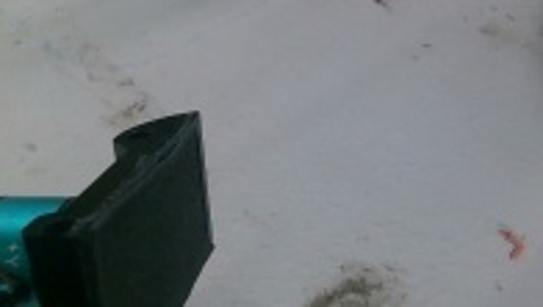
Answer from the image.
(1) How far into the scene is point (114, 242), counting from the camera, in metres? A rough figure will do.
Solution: 0.07
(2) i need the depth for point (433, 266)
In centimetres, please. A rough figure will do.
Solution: 17
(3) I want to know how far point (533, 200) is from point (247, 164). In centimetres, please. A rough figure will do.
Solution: 9
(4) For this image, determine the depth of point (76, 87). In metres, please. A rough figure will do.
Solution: 0.24
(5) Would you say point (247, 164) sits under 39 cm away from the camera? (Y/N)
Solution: Y
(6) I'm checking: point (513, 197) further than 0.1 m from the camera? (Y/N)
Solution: Y
